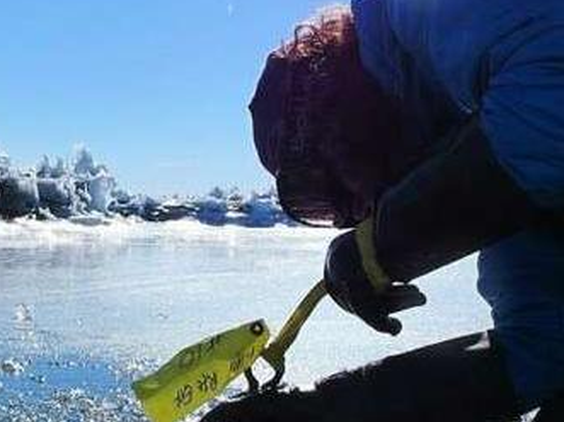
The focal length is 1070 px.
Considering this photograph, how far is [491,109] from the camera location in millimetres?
1391

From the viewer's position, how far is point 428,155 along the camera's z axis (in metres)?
1.65

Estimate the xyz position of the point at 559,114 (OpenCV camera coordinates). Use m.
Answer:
(0.34, -0.12, 1.36)

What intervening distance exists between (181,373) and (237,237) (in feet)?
57.1

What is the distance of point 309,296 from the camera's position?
5.62ft

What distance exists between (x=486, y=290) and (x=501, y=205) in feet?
1.61

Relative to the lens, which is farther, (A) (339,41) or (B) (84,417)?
(B) (84,417)

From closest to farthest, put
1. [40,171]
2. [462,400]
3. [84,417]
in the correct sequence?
[462,400], [84,417], [40,171]

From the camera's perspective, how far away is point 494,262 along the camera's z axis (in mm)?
1868

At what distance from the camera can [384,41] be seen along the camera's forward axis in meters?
1.61

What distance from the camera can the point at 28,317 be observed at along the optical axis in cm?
478

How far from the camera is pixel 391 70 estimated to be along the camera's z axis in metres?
1.63

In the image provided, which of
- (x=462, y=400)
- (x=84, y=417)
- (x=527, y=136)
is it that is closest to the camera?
(x=527, y=136)

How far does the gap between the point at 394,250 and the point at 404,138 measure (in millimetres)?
245

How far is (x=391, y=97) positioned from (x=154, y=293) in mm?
4940

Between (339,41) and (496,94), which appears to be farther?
(339,41)

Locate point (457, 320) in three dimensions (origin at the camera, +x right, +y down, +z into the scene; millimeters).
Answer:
(753, 475, 4646)

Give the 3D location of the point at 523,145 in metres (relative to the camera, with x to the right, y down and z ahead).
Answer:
(0.31, -0.08, 1.38)

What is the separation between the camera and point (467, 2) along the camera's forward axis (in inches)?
56.4

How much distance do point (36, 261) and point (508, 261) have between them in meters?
8.75

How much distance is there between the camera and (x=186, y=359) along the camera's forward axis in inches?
66.1

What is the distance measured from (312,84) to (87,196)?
30.4 m
